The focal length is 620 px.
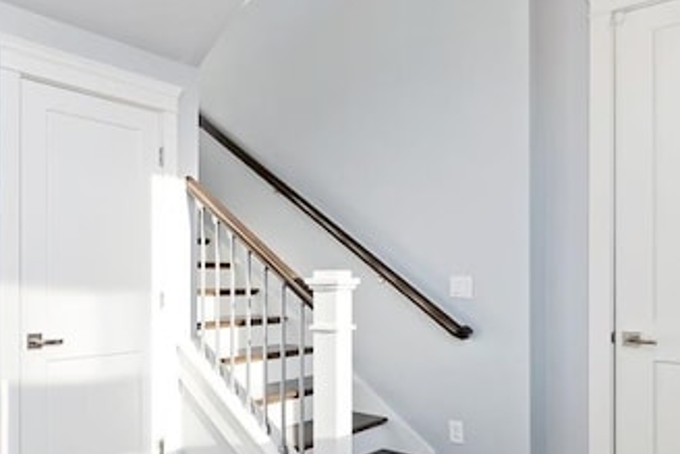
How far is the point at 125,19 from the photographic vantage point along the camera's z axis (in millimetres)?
2772

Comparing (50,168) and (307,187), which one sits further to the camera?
(307,187)

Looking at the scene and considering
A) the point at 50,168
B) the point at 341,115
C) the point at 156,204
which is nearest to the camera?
the point at 50,168

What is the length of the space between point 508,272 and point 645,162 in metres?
0.74

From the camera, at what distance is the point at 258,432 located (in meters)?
2.69

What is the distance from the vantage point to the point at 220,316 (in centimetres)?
346

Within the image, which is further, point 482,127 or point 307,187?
point 307,187

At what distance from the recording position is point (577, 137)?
3326 millimetres

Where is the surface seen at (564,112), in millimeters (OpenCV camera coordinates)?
(1046, -540, 3366)

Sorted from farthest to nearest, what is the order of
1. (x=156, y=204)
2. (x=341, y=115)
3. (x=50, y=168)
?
(x=341, y=115) → (x=156, y=204) → (x=50, y=168)

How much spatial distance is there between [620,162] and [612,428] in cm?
122

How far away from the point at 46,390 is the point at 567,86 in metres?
2.84

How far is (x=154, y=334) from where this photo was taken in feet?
9.64

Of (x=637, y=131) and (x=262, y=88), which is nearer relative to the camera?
(x=637, y=131)

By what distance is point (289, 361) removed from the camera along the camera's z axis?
366 cm

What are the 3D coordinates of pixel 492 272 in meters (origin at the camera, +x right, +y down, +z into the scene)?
(0.74, 0.24, 3.38)

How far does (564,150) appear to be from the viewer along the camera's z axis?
335cm

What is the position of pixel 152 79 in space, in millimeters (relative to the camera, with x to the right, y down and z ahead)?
(-927, -722, 2979)

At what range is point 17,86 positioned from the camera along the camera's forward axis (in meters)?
2.37

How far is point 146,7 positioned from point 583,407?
2.79m

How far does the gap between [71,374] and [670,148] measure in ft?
9.23

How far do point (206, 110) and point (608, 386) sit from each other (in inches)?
128

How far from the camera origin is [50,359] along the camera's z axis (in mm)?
2450
